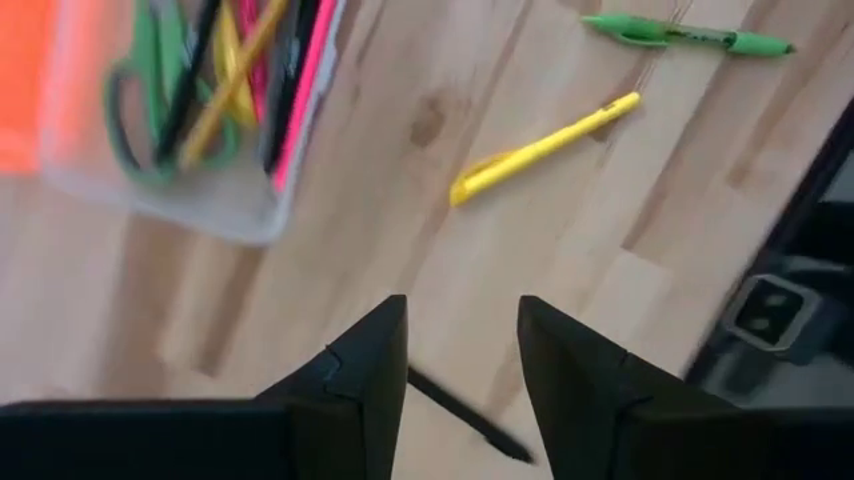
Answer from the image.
- If the picture were flipped upside down, would the green marker located at <635, 31> be below the yellow marker located at <502, 166>?
- Yes
- Suppose the image were accidentally flipped horizontally. Would the yellow marker located at <502, 166> then show up to the left or right of the green marker located at <635, 31>?
- Right
- From the camera's view, is the claim 'the green marker located at <635, 31> is not left of the yellow marker located at <502, 166>' mistaken?
- No
- Which of the yellow marker located at <502, 166> or the green marker located at <635, 31> leaves more empty space between itself and the top of the image?
- The yellow marker
